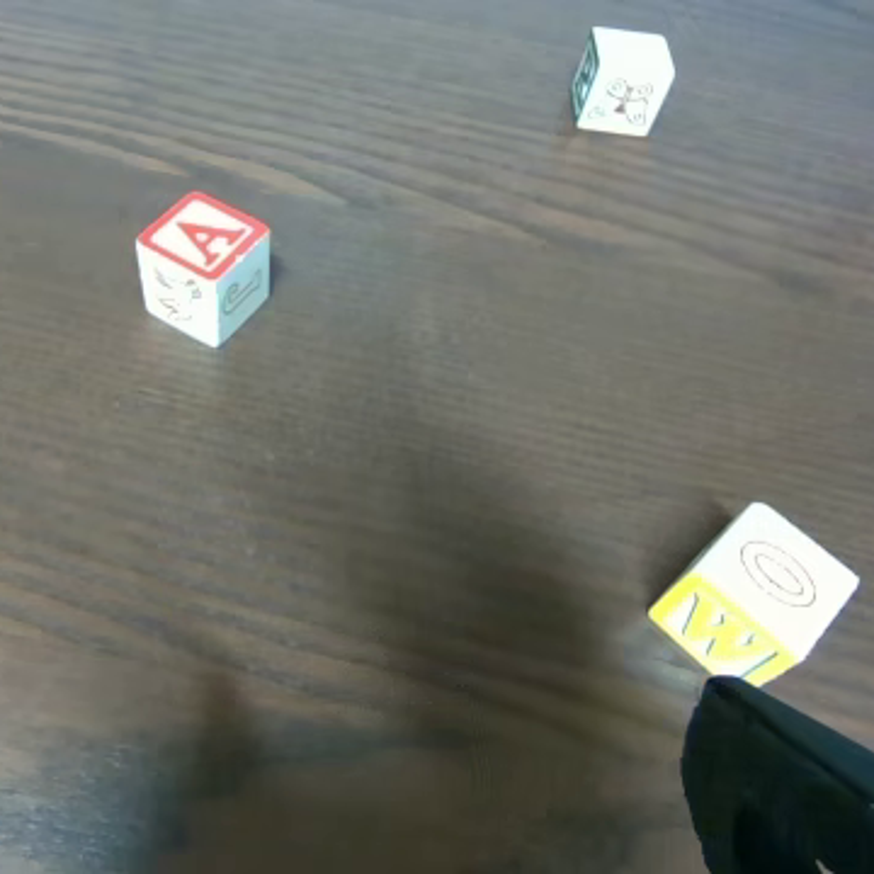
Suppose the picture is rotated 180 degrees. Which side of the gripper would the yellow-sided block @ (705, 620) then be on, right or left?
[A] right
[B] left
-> [B] left
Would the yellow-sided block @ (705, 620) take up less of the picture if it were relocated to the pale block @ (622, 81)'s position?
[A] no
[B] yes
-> [B] yes
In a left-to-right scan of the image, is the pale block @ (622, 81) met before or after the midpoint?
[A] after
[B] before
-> [A] after
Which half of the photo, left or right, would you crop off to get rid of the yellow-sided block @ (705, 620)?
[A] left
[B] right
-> [B] right
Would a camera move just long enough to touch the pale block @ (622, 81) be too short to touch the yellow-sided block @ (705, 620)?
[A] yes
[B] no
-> [B] no
